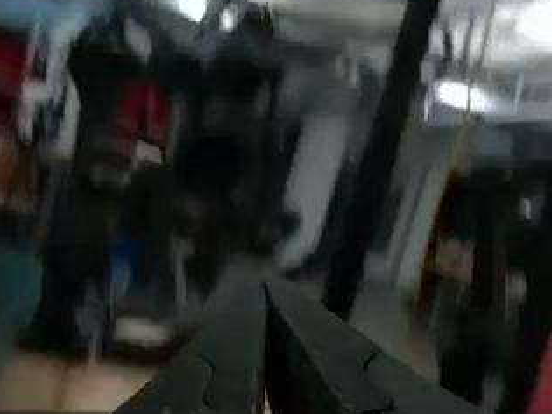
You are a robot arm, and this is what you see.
### Quick one: how much further out is pixel [351, 109] than pixel [389, 376]?
4.7 meters

### How far does the camera sit from pixel [13, 142]?
2.2 meters

### Range to pixel [538, 93]?
4.3 meters

### Does the camera see pixel [7, 179] from a shorter distance than pixel [337, 404]?
no

### How far apart are pixel [351, 109] and pixel [13, 142] in real space, point to point?
3.0 meters

### 5 meters — is pixel [23, 178] closer than that to the camera?
yes

### If you measured straight from pixel [538, 93] to pixel [337, 404] with a ruler, what would you get?
4.8 meters

